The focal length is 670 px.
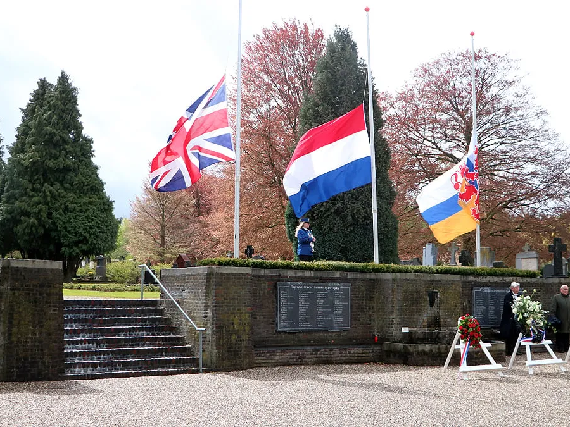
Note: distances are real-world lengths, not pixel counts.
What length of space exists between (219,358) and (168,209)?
127ft

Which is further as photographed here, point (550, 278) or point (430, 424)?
point (550, 278)

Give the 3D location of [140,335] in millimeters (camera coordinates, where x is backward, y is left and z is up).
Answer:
(-13629, 2948, -2491)

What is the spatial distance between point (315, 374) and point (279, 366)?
131cm

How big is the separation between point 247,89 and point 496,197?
37.9 feet

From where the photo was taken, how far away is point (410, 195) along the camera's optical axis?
28963 mm

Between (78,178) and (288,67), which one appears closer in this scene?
(288,67)

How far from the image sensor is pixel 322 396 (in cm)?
977

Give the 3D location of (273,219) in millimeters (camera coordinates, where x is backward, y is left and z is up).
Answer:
(-27921, 488, -238)

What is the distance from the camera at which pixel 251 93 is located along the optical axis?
28.7 m

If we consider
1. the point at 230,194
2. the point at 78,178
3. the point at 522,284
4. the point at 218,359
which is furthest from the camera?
the point at 78,178

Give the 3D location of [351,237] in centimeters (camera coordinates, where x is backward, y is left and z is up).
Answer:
(-2282, -230, -83)

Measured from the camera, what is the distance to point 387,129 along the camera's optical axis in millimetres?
29527

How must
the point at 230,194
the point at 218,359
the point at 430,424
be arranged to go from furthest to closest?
the point at 230,194 > the point at 218,359 > the point at 430,424

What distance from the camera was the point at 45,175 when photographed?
36.9 meters

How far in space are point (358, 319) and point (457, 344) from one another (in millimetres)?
2231

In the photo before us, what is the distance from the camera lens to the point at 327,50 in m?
24.6

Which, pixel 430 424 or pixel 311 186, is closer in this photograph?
pixel 430 424

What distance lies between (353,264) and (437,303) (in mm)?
2174

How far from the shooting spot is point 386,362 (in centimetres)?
1474

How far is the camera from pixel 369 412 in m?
8.47

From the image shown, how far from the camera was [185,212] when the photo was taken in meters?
50.7

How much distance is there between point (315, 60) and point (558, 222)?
12327mm
